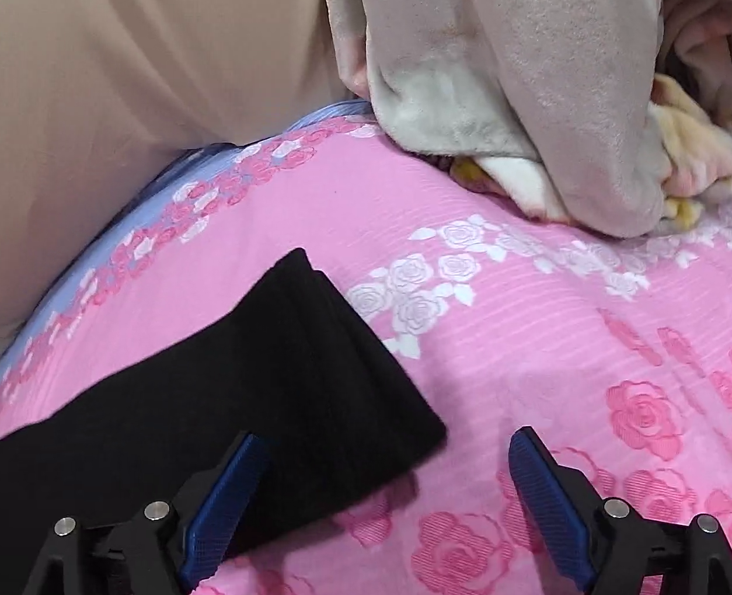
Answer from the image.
the surface at (x=128, y=282) depth from viewpoint: 11 in.
the surface at (x=143, y=222) depth from viewpoint: 14 in.
the surface at (x=457, y=122) depth from viewpoint: 10 in.
the surface at (x=575, y=338) depth from viewpoint: 5 in.
the surface at (x=624, y=179) depth from viewpoint: 7 in.
